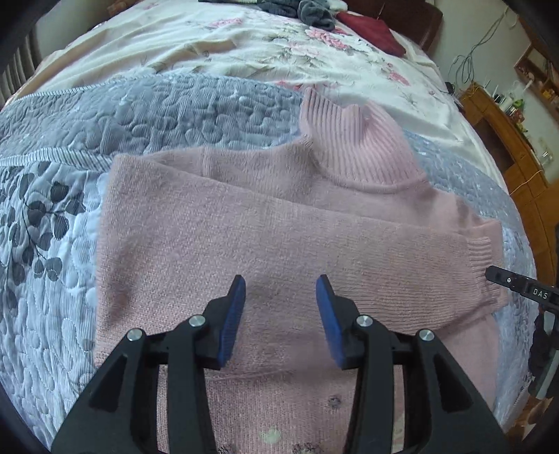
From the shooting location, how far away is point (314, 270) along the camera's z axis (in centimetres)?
15.8

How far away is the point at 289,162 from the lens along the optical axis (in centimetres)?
19.1

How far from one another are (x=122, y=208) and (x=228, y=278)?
95mm

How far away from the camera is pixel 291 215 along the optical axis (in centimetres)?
17.7

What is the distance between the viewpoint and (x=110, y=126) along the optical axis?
145mm

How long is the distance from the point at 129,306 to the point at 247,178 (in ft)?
0.45

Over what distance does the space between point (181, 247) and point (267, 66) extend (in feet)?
0.94

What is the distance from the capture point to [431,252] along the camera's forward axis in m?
0.20

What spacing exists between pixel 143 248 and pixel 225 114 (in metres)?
0.16

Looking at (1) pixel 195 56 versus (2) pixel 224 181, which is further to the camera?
(1) pixel 195 56

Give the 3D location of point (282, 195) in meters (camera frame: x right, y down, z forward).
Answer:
(0.002, -0.030, 0.185)

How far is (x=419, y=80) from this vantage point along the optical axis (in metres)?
0.54

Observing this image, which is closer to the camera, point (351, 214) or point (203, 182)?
point (203, 182)

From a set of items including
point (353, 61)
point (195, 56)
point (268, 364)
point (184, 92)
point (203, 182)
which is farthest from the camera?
point (353, 61)

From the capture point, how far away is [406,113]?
0.32 m

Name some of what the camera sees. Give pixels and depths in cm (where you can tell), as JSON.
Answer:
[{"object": "grey-blue quilt", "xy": [167, 115], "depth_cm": 17.7}, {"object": "cuff", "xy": [483, 269]}, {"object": "maroon garment", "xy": [374, 31]}, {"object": "floral sheet", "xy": [265, 45], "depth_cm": 32.8}, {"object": "pink knit turtleneck sweater", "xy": [265, 223], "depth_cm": 16.7}]

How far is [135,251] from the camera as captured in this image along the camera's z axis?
0.404ft

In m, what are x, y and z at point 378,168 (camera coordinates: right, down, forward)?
(0.116, -0.072, 0.228)
